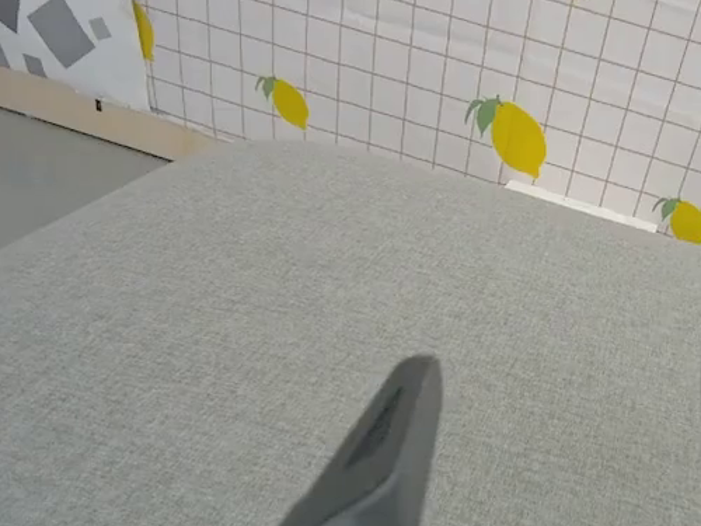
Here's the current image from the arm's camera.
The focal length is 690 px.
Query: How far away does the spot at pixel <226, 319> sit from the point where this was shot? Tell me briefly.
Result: Depth: 30.5 cm.
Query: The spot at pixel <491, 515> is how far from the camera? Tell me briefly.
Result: Close to 21.0 cm.
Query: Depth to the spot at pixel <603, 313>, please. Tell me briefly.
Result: Approximately 30.8 cm.
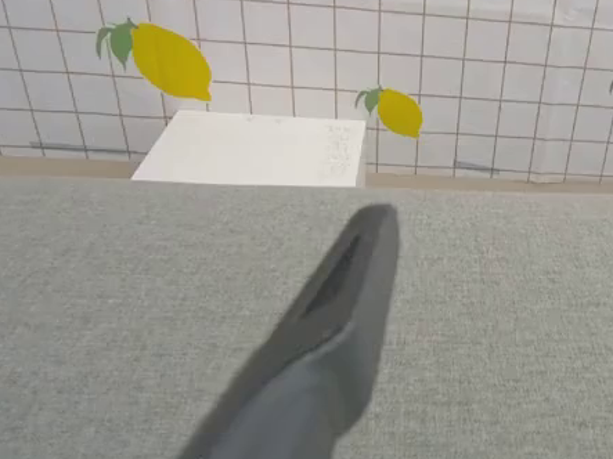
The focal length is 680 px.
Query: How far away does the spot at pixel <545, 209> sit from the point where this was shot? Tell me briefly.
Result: Depth: 30.8 cm.
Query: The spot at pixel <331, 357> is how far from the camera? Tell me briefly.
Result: Close to 8.3 cm.
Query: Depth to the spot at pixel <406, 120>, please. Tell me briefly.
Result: Approximately 81.4 cm.
